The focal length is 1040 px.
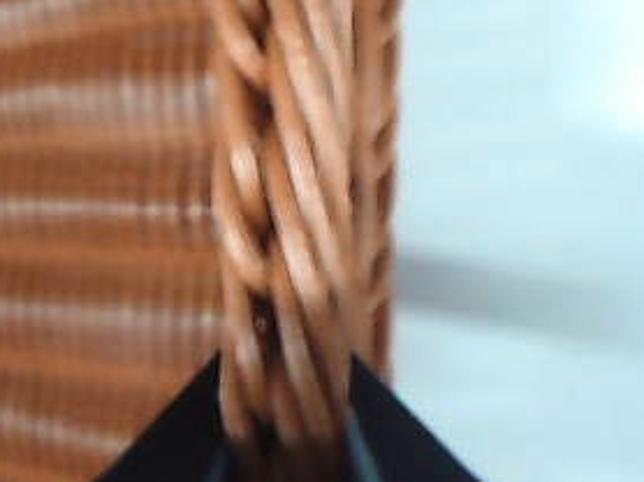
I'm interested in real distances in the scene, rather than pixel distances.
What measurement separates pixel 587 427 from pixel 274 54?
13.0 cm

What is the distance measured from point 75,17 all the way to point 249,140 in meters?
0.125

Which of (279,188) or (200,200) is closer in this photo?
(279,188)

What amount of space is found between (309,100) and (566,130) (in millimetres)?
121

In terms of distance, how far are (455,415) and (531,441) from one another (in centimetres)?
1.6

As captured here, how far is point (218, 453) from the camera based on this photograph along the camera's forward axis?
4.07 inches

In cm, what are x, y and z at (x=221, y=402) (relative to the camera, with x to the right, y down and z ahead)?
(-1.1, 1.7, 11.2)

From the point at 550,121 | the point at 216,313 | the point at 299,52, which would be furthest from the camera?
the point at 550,121

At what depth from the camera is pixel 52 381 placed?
0.223 meters

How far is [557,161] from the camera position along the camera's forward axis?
0.707 feet

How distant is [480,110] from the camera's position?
22.3cm

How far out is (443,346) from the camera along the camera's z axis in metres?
0.223

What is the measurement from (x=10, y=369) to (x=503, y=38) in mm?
129

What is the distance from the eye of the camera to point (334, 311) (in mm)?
108

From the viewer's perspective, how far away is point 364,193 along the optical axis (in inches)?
4.63

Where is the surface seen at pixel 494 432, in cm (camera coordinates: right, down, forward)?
(3.5, 3.9, 21.7)

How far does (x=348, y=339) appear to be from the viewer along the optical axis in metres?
0.111

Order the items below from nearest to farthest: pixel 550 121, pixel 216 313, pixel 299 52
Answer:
pixel 299 52, pixel 216 313, pixel 550 121

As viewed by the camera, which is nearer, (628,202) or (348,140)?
(348,140)

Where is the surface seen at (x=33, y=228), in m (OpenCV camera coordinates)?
(-0.063, -0.003, 0.226)

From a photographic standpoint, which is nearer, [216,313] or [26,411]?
[216,313]

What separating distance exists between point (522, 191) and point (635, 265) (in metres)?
0.027

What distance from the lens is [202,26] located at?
19.9 centimetres
